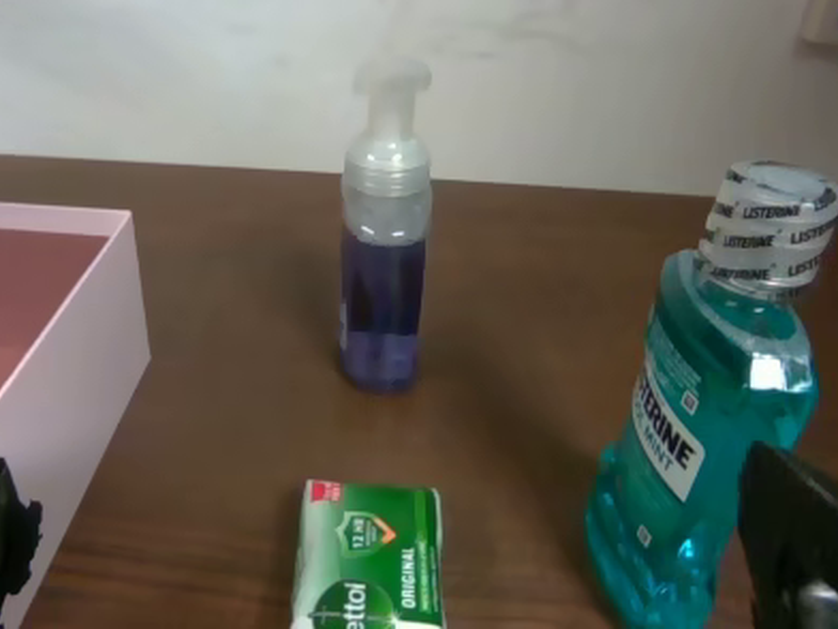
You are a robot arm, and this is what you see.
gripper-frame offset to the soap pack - 0.6 centimetres right, 13.4 centimetres down and 10.7 centimetres forward
